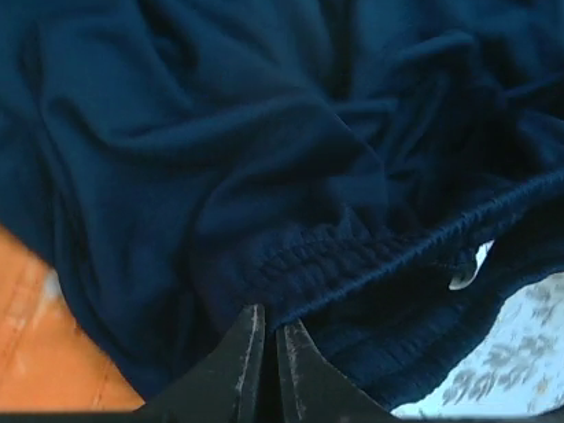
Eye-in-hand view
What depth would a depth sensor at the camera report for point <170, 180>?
About 231 millimeters
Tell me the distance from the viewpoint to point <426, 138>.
About 300 millimeters
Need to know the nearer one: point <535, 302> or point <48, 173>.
Point <48, 173>
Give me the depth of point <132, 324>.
About 223 millimeters
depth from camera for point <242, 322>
About 122 millimeters
